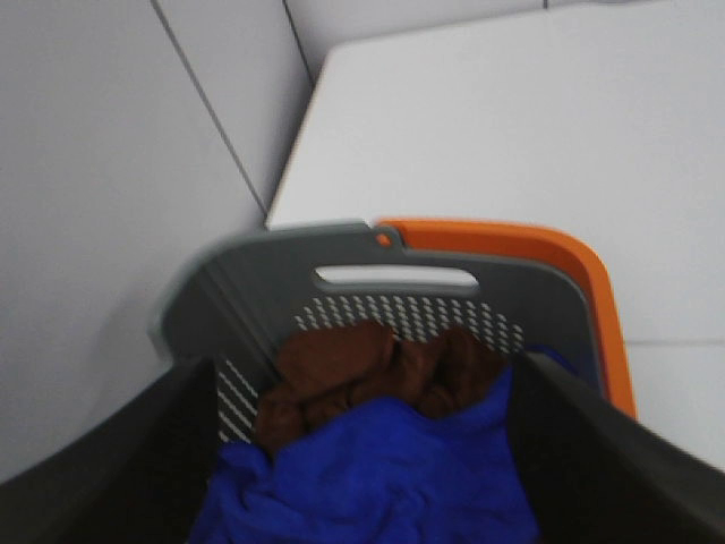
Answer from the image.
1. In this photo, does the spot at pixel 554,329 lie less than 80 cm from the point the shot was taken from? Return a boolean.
True
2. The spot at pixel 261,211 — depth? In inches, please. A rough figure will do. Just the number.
28
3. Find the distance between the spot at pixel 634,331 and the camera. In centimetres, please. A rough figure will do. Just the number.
47
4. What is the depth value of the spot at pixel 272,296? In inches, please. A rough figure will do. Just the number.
16
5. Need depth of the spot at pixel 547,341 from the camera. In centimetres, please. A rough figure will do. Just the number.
37
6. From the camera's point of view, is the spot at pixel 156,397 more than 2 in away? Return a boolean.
True
